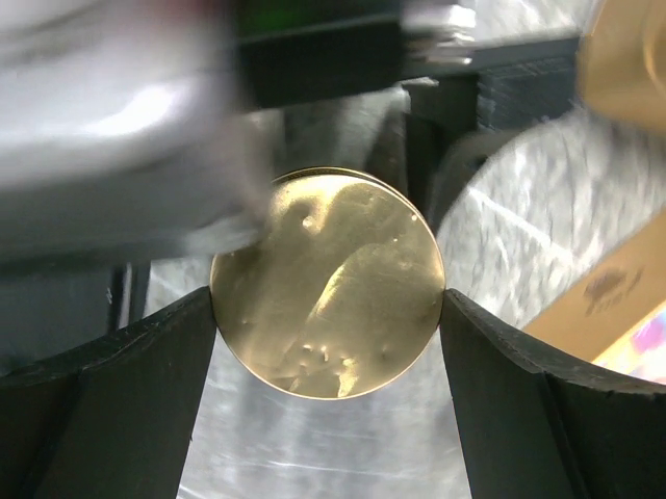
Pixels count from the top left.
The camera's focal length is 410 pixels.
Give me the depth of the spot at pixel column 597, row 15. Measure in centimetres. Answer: It's 18.5 cm away.
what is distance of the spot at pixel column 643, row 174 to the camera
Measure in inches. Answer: The depth is 8.0 in.
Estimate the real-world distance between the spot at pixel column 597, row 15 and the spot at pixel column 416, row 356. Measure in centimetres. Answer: Close to 17.6 cm.
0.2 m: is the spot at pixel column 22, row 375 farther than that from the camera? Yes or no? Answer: No.
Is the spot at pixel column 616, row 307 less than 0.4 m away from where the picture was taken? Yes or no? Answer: Yes.
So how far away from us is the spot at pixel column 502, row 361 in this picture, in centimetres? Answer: Looks like 8.9 cm.
